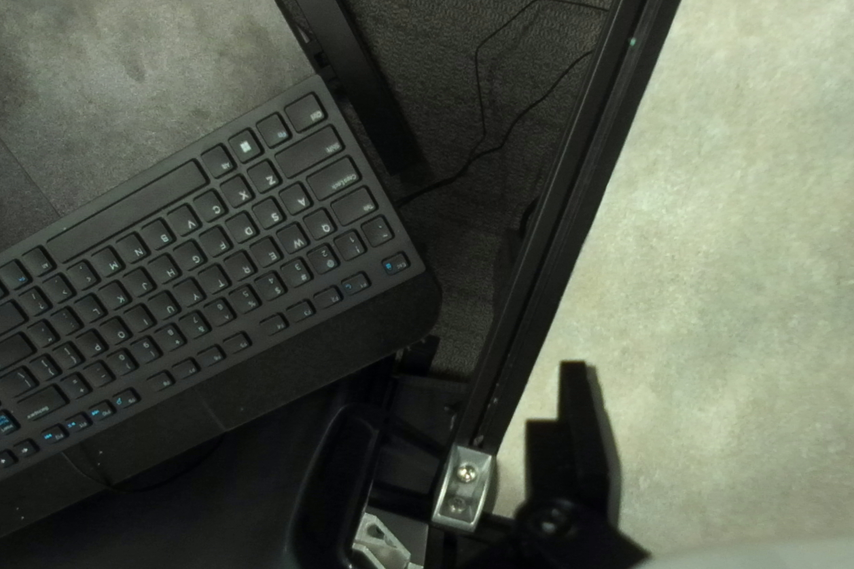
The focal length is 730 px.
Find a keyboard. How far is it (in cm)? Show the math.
Pixel: (244, 243)
Opposite edges: (45, 229), (144, 410)
Span in the image = sqrt((144 - 45)**2 + (410 - 229)**2) = 206 px
Physical span ~ 12.6 cm
Distance from the camera = focal length * physical span / span in the image = 730 * 12.6 / 206 = 44.7 cm
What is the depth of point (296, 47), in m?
0.411
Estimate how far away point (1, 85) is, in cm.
41.9
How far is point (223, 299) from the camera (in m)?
0.455
